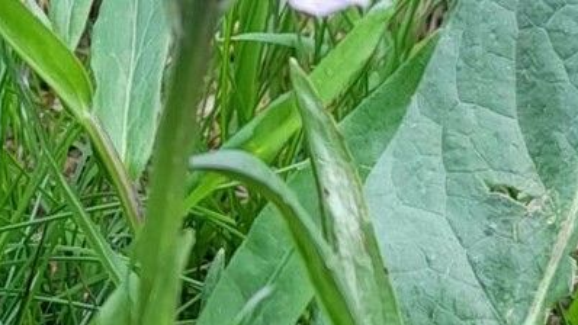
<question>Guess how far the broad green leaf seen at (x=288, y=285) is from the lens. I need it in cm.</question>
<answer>57.9 cm.</answer>
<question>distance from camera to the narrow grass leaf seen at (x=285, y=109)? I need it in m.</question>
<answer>0.583 m.</answer>
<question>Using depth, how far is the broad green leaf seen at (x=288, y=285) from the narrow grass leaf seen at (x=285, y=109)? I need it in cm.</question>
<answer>4.6 cm.</answer>
